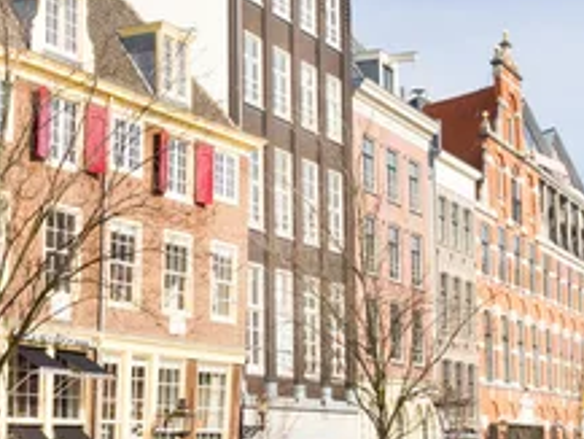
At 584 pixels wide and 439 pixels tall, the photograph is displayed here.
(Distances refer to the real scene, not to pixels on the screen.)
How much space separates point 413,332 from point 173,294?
39.8 ft

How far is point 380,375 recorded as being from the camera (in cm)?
2947

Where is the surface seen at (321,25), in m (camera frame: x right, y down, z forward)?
(0.87, -5.61, 42.53)

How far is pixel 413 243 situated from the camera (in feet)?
158

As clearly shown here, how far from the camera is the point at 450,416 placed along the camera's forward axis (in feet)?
167

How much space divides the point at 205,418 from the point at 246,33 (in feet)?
34.1

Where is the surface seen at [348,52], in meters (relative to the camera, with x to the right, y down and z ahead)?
(1.69, -4.98, 43.78)

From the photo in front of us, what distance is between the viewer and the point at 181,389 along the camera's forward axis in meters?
33.7

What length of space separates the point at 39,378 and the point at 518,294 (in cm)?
3423

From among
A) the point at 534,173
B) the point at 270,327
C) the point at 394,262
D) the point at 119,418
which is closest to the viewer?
the point at 119,418

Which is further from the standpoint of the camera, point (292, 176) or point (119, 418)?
point (292, 176)

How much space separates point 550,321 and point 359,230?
28.0 m

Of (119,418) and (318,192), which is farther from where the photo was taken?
(318,192)

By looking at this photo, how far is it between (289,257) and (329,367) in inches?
152

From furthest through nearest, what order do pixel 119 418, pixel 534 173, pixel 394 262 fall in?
pixel 534 173
pixel 394 262
pixel 119 418

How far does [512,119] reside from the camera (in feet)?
195

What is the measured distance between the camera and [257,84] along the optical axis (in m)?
39.0

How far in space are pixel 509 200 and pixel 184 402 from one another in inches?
1135

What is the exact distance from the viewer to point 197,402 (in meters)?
34.4

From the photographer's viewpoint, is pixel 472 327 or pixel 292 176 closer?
pixel 292 176

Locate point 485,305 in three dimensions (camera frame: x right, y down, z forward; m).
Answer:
(7.22, 3.21, 54.40)

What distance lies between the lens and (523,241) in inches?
2410

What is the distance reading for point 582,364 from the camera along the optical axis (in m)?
70.5
